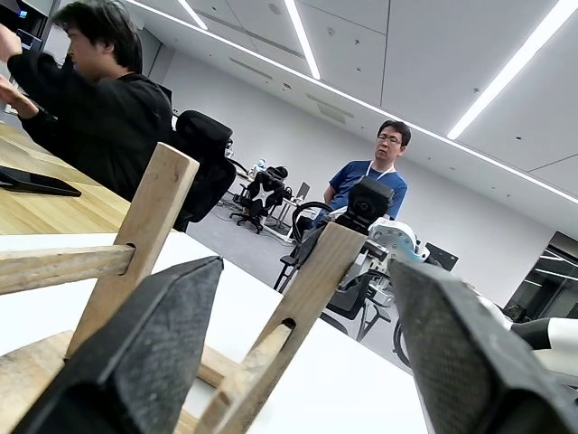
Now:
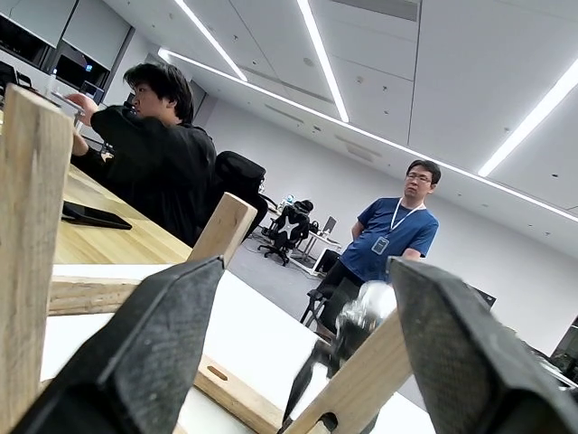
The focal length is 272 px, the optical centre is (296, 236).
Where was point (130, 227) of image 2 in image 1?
[79, 194]
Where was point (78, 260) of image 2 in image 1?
[18, 231]
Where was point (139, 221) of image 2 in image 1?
[89, 186]
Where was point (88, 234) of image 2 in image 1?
[29, 202]
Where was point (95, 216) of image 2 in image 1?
[37, 182]
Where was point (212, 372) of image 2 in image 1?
hidden
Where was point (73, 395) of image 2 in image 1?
on the gripper
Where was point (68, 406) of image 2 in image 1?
on the gripper
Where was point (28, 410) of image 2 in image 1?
on the gripper
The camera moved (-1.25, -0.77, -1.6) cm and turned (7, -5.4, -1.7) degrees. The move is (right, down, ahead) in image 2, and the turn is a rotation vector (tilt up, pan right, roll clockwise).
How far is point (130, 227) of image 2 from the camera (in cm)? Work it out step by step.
Same point in image 1: (79, 194)
Lens distortion: small
Corrected for the turn = (79, 194) rotated by (-7, 5.4, 1.7) degrees = (121, 224)
Parallax in x = 121 - 130 = -9 px, too small to triangulate
Depth: about 70.7 cm
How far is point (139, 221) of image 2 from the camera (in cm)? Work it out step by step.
Same point in image 1: (89, 186)
Lens distortion: small
Corrected for the turn = (89, 186) rotated by (-7, 5.4, 1.7) degrees = (131, 217)
Parallax in x = 131 - 139 = -8 px, too small to triangulate
Depth: about 79.8 cm
